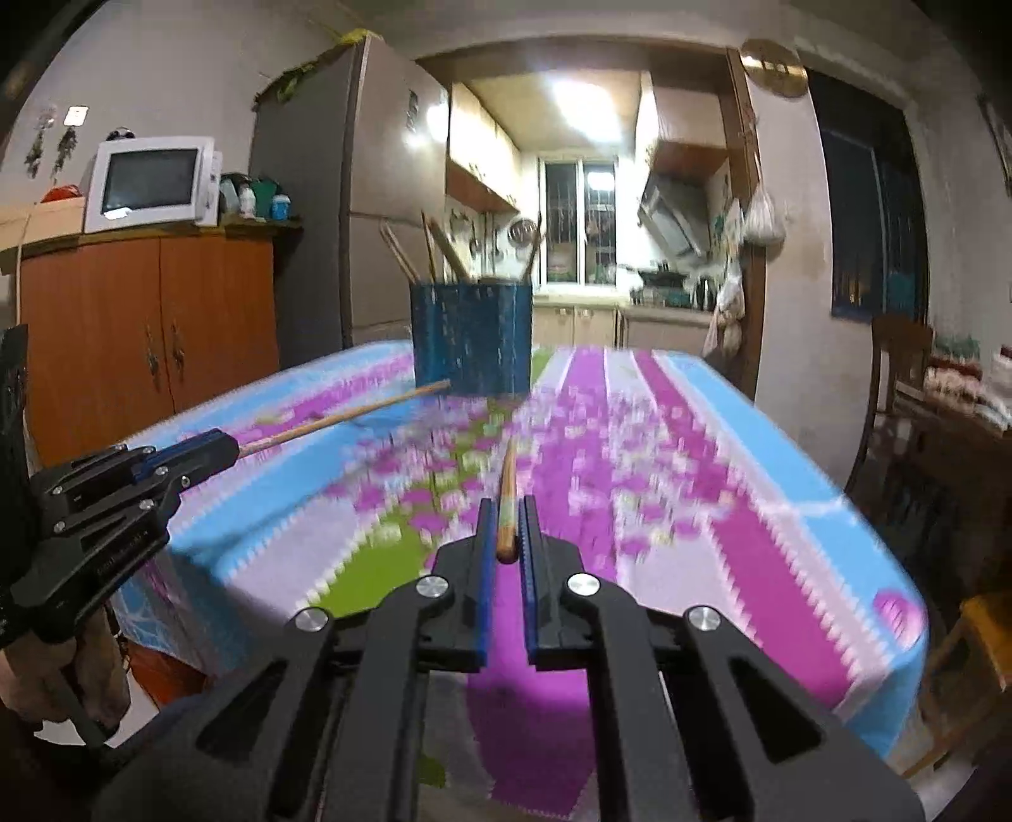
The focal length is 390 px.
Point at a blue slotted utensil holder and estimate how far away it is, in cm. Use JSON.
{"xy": [472, 338], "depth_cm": 43.4}
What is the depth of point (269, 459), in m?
0.297
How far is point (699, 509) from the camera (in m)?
0.227
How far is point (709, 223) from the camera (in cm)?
191.8
